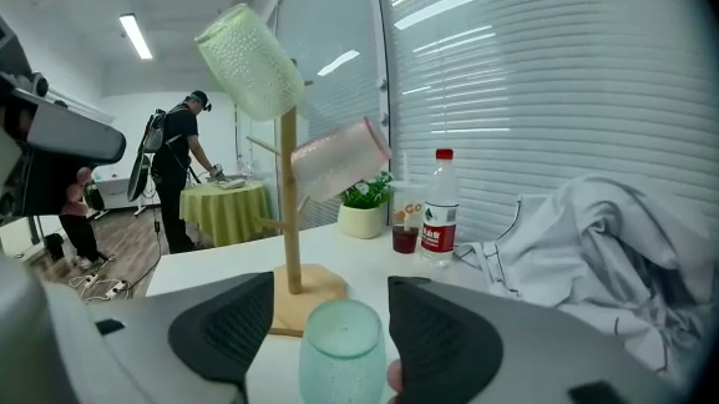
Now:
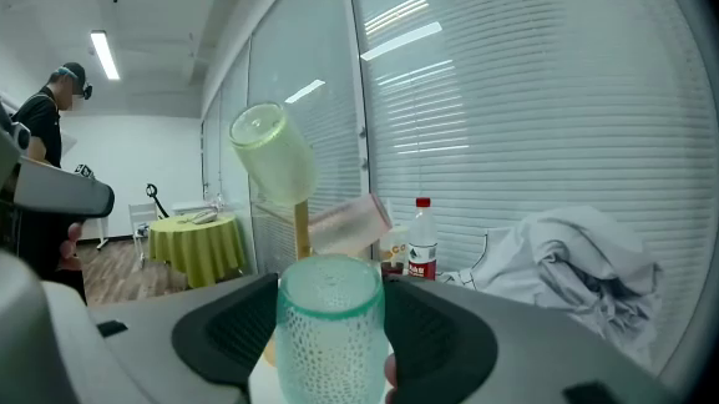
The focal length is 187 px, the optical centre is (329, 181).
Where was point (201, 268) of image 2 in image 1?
[227, 230]
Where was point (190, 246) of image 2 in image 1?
[217, 209]
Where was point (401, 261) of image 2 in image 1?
[416, 225]
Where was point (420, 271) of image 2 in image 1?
[435, 236]
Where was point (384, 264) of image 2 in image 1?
[396, 229]
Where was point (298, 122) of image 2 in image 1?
[321, 84]
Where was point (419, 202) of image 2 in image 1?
[439, 153]
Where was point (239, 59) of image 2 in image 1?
hidden
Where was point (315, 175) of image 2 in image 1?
[295, 86]
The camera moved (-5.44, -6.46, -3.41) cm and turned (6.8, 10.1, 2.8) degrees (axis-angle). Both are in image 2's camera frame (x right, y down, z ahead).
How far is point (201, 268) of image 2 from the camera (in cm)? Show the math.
Match in image 1: (227, 230)
Lens distortion: too large to triangulate
Depth ≈ 124.3 cm
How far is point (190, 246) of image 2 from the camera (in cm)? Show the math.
Match in image 1: (217, 209)
Lens distortion: too large to triangulate
Depth ≈ 118.6 cm
